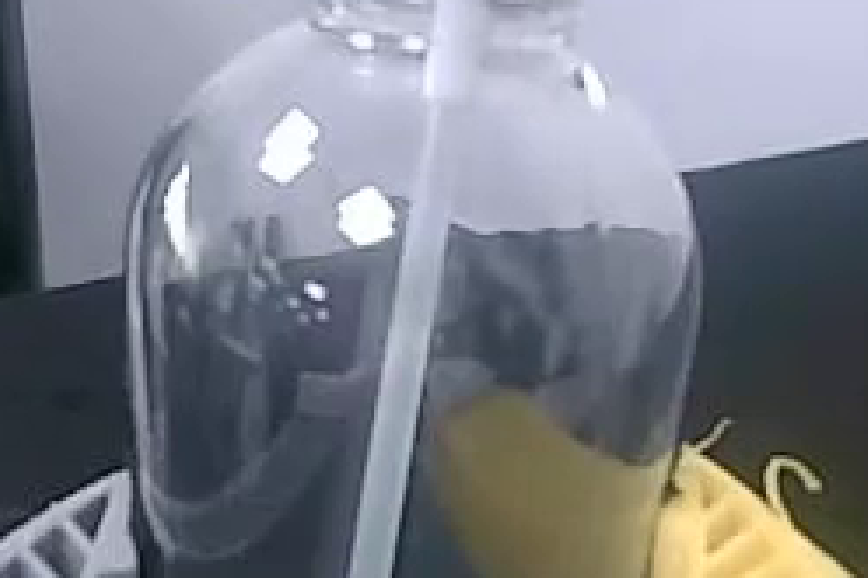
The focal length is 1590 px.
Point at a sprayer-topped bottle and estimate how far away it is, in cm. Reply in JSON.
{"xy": [411, 246], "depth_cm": 10.3}
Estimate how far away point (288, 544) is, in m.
0.11
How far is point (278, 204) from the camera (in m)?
0.11
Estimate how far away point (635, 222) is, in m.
0.11
